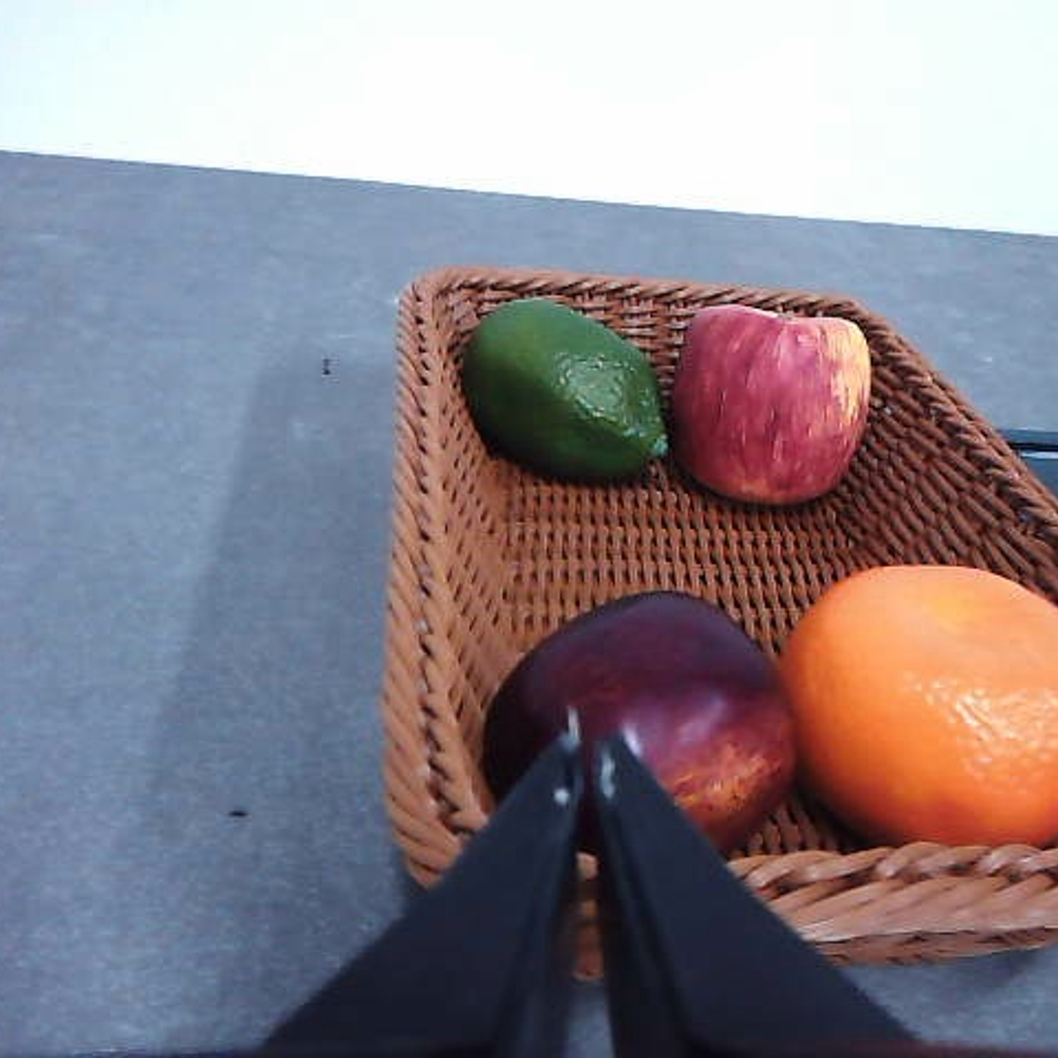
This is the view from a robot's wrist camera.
[INFO] sensor-to-dark red fruit distance: 202 mm.
[INFO] width of the apple in scene: 68 mm.
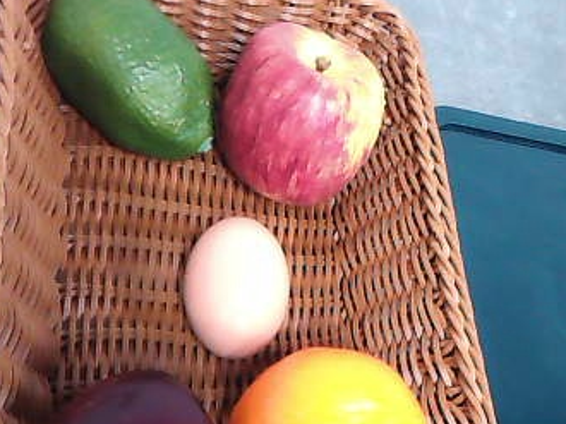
[INFO] sensor-to-wicker basket distance: 272 mm.
[INFO] width of the red-yellow apple in scene: 68 mm.
